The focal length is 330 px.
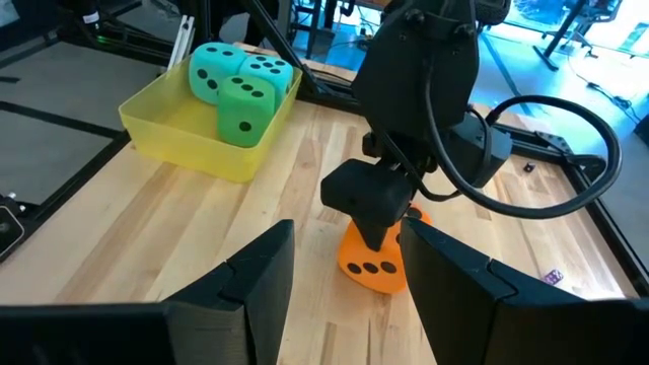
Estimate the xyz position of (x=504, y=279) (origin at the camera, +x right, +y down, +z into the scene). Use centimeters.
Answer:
(3.6, 1.9, 6.5)

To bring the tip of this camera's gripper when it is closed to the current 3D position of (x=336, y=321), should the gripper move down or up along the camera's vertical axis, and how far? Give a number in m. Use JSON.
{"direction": "down", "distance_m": 0.123}

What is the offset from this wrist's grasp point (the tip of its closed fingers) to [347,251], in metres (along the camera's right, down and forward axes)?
(0.015, 0.054, 0.232)

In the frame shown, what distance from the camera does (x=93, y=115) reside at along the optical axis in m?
1.827

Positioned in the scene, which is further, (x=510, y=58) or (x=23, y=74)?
(x=510, y=58)

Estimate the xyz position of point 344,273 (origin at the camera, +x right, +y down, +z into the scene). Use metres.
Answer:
(0.025, 0.104, 0.375)

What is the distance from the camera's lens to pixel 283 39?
0.564 meters

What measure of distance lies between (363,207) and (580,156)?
59.5 cm

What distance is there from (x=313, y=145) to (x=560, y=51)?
4.942 metres

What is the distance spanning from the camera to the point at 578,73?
3.742 m

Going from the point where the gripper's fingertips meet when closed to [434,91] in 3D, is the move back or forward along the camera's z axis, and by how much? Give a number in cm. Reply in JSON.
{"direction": "forward", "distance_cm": 5.6}

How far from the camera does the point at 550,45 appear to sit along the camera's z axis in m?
4.104

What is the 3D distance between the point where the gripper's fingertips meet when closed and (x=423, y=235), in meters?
0.026

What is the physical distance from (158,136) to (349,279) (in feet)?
0.974

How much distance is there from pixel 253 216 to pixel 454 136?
259 mm

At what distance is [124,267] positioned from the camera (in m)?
0.332

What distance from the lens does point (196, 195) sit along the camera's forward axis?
0.418 metres

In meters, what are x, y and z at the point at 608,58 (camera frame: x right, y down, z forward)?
(3.468, -1.493, 3.940)

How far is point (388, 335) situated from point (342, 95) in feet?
1.449

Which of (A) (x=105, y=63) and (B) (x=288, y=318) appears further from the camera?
(A) (x=105, y=63)

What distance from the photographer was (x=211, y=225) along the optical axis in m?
0.389

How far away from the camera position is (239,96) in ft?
1.465

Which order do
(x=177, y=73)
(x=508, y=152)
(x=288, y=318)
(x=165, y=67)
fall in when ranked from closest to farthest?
(x=508, y=152) → (x=288, y=318) → (x=177, y=73) → (x=165, y=67)

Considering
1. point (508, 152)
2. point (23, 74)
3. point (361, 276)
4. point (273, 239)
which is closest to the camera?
point (273, 239)

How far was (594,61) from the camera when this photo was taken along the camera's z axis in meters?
3.988

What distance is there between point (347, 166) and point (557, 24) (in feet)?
16.890

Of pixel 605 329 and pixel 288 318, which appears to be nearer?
pixel 605 329
